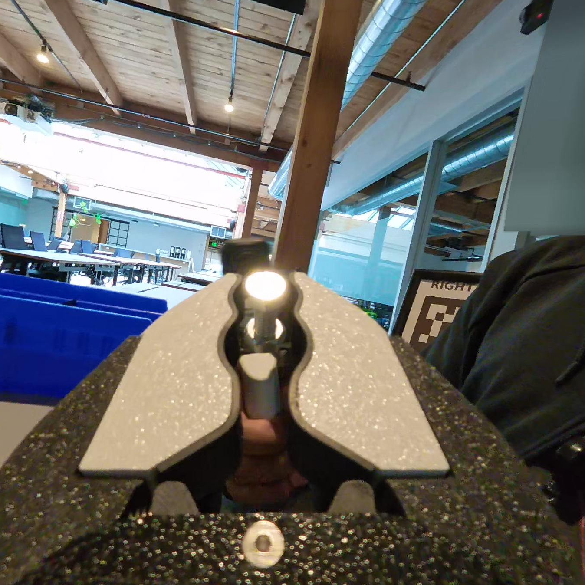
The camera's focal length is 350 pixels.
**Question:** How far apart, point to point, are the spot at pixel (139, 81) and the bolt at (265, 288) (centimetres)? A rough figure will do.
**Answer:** about 610 centimetres

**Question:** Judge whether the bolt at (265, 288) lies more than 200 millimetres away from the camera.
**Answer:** no

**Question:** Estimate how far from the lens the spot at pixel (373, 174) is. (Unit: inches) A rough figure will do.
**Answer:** about 171 inches

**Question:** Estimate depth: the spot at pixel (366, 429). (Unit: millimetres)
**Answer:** about 71 millimetres

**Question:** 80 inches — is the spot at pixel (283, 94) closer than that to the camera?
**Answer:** no

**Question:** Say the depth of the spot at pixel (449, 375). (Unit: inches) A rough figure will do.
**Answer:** about 15 inches

